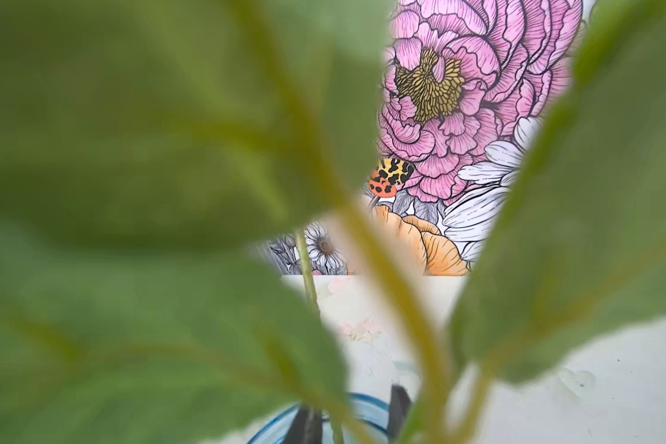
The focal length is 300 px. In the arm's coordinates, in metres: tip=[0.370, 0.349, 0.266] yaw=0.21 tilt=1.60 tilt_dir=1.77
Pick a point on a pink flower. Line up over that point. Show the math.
Pink flower: pixel (485, 21)
Where the gripper would land: (365, 432)
Gap right in the picture ≈ 0.203 m
Gap up in the picture ≈ 0.373 m
Picture right, in the arm's axes = (cos(yaw), sin(yaw)) = (cos(0.21), sin(0.21)) = (0.978, 0.208)
Picture up, in the arm's axes = (-sin(yaw), cos(yaw)) = (-0.208, 0.978)
Move = gap right × picture right + gap up × picture up = 0.203 × (0.978, 0.208) + 0.373 × (-0.208, 0.978) = (0.121, 0.407) m
New position = tip + move = (0.370, 0.349) + (0.121, 0.407) = (0.491, 0.756) m
Length of the move = √(0.121² + 0.407²) = 0.425 m
Lined up before the move (within 0.02 m)? 0.425 ≥ 0.02, so no
